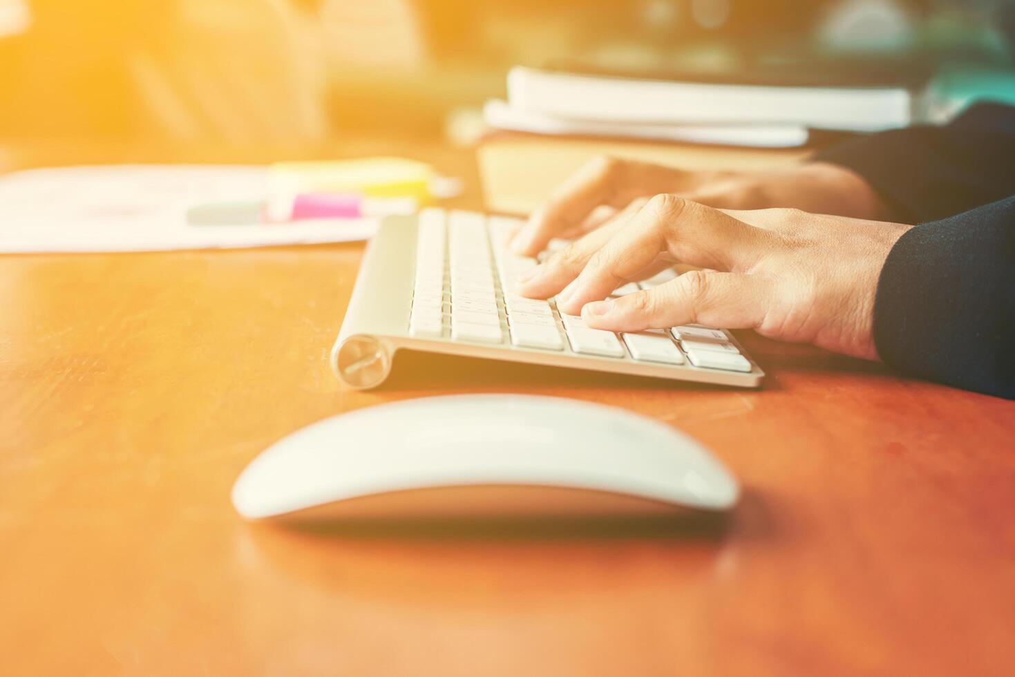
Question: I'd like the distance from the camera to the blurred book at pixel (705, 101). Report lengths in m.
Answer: 0.562 m.

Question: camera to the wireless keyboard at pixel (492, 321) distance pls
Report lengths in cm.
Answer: 34.3 cm.

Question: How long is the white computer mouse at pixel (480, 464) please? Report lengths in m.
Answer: 0.114 m.

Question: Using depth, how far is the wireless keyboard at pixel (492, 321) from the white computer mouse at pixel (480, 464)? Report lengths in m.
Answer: 0.074 m.

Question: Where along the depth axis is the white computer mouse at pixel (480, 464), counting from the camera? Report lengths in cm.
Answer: 27.8 cm.

